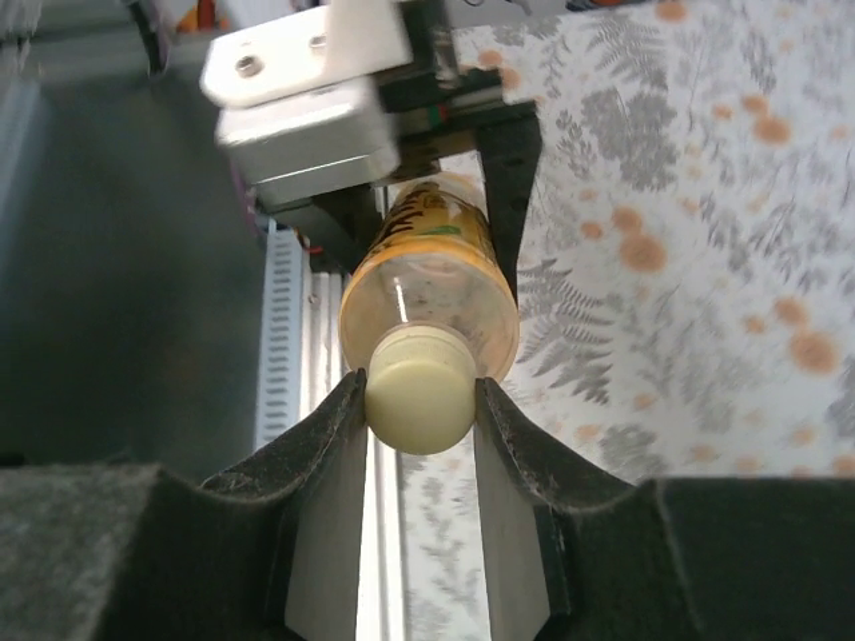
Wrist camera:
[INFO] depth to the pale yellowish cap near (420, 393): 132 mm.
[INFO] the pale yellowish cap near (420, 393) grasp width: 27 mm.
